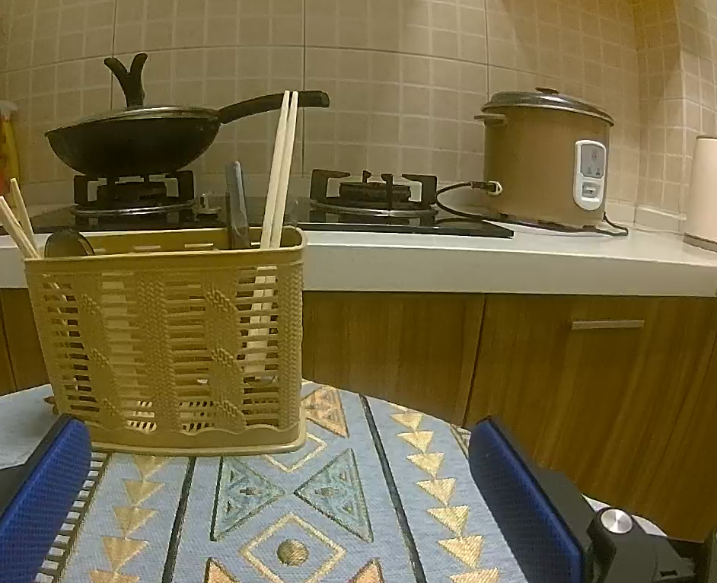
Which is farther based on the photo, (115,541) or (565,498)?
(115,541)

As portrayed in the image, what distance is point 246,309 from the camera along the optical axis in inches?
10.81

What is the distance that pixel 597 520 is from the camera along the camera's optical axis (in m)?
0.068

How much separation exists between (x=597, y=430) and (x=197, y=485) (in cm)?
63.3

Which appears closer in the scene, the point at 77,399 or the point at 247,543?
the point at 247,543

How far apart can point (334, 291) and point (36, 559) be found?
0.442 meters

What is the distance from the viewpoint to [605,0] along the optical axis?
1027mm

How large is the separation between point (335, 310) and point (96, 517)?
1.094 ft

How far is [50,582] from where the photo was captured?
0.558 ft

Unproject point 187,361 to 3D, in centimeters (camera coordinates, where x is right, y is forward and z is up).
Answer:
(-10.6, 27.9, -4.4)

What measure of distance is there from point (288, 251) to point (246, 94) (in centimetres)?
83.8

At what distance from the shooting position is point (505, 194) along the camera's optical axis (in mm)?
837

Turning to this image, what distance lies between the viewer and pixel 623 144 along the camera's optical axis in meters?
1.150

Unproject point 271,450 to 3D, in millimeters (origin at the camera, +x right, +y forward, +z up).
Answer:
(-58, 308, -111)

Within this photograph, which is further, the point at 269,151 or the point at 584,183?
the point at 269,151

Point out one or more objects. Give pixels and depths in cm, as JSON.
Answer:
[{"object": "blue patterned tablecloth", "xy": [309, 569], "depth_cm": 21.4}, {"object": "rice cooker", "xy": [549, 158], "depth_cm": 76.2}]

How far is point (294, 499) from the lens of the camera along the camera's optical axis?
26.7 centimetres

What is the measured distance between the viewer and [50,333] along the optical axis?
0.857 ft
